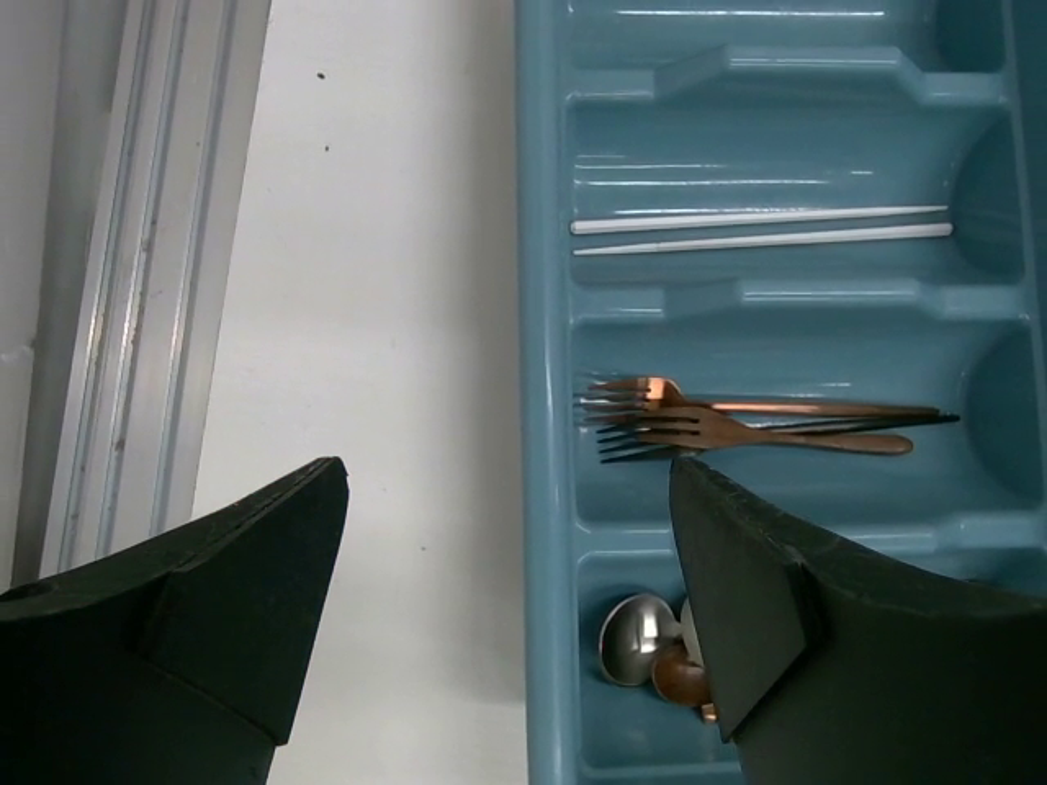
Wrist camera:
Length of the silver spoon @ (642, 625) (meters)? 0.051
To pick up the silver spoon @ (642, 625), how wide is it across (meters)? 0.034
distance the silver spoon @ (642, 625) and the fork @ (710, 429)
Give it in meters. 0.113
